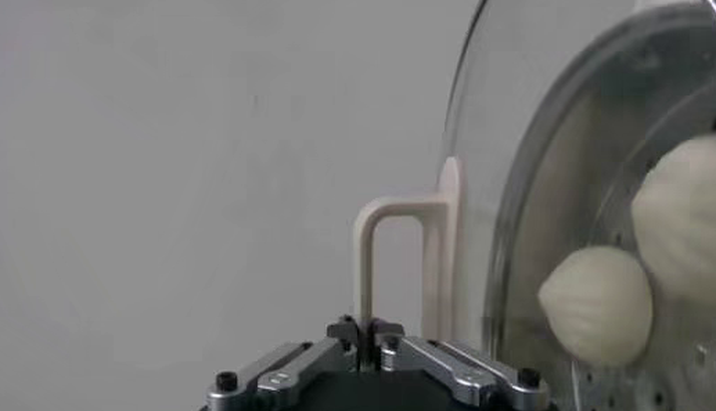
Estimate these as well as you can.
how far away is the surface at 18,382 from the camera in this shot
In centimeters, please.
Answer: around 50.6 cm
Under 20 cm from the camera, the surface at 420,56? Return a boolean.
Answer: false
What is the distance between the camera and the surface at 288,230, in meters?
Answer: around 0.507 m
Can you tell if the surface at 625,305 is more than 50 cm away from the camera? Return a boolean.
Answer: false
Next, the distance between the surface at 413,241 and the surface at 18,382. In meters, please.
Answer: around 0.490 m
